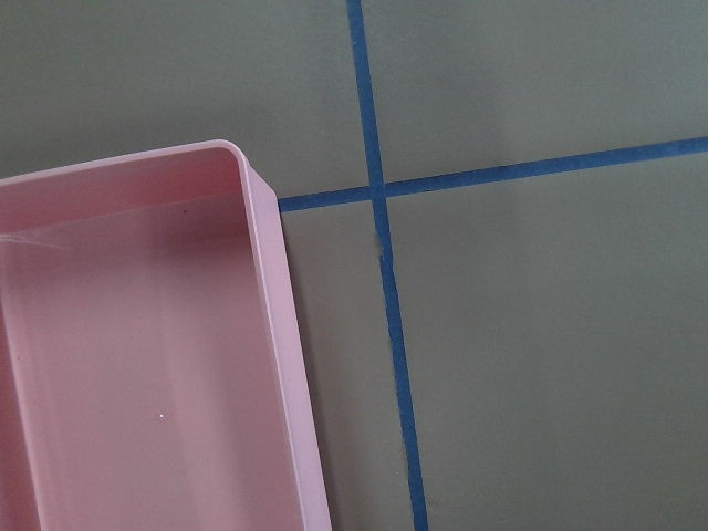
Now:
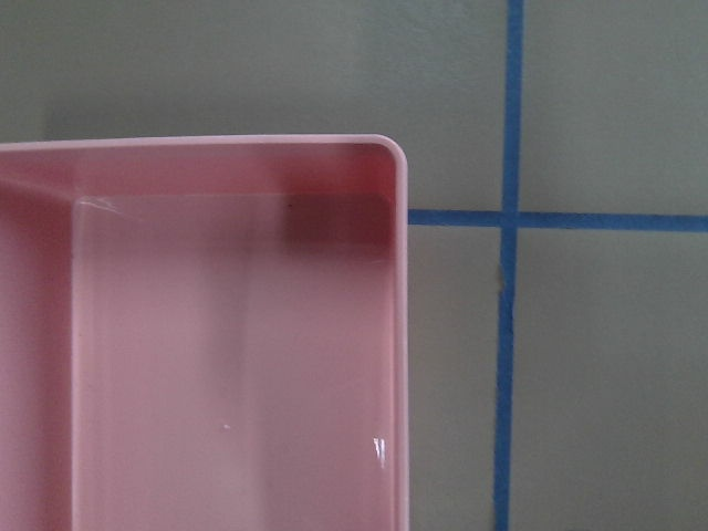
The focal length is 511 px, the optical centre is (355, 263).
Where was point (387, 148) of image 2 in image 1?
[228, 149]
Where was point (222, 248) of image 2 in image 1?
[131, 259]
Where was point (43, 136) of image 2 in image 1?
out of view
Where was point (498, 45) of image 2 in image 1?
[343, 40]
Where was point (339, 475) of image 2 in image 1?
[267, 441]
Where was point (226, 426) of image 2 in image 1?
[161, 416]
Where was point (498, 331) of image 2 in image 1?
[384, 291]
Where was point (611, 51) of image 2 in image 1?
[440, 30]
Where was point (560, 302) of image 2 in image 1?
[432, 257]
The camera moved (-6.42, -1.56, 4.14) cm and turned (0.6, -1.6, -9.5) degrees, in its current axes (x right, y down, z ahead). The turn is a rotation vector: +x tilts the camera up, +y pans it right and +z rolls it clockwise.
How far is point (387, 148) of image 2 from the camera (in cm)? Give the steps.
Same point in image 1: (228, 149)
Lens distortion: small
Corrected for the turn = (228, 149) rotated by (-0.6, 1.6, 9.5) degrees = (263, 137)
Parallax in x = 263 - 387 = -124 px
Pixels from centre = 263 - 355 = -92 px
Depth = (focal length * move right - pixels from centre * move ahead) / parallax = (511 * (-6.42) - (-92) * 4.14) / (-124) = (-3280.62 - (-380.88)) / (-124) = -2899.74 / (-124) = 23.4 cm
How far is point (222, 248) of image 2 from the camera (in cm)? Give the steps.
Same point in image 1: (131, 259)
Lens distortion: small
Corrected for the turn = (131, 259) rotated by (-0.6, 1.6, 9.5) degrees = (151, 229)
Parallax in x = 151 - 222 = -71 px
Pixels from centre = 151 - 355 = -204 px
Depth = (focal length * move right - pixels from centre * move ahead) / parallax = (511 * (-6.42) - (-204) * 4.14) / (-71) = (-3280.62 - (-844.56)) / (-71) = -2436.06 / (-71) = 34.3 cm
